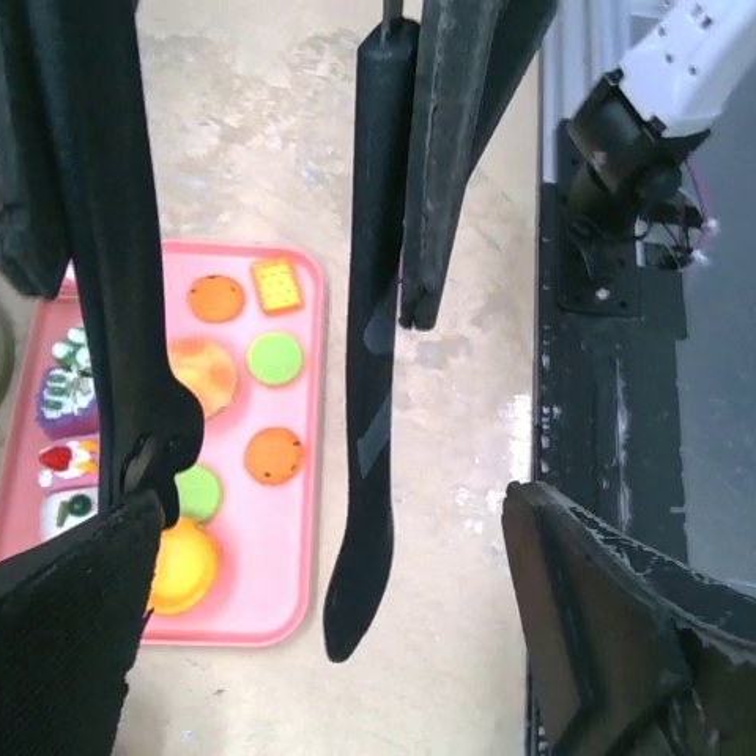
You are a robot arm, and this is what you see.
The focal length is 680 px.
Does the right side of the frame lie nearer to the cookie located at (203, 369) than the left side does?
No.
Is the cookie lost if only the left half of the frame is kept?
No.
